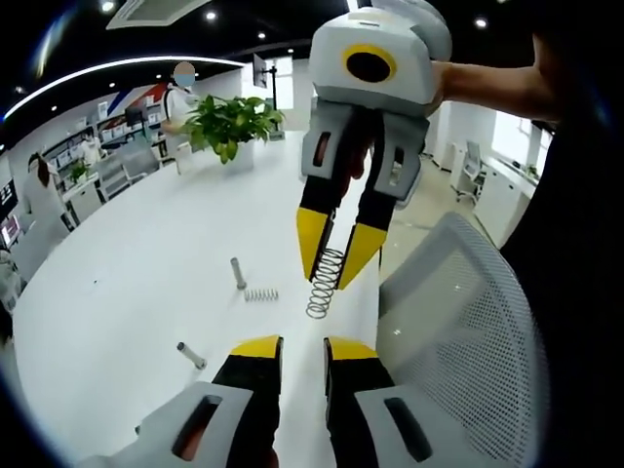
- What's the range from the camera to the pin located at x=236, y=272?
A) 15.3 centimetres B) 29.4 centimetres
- B) 29.4 centimetres
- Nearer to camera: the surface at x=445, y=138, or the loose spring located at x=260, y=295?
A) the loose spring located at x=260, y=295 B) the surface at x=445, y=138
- A) the loose spring located at x=260, y=295
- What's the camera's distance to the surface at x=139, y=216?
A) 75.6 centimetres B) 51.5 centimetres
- B) 51.5 centimetres
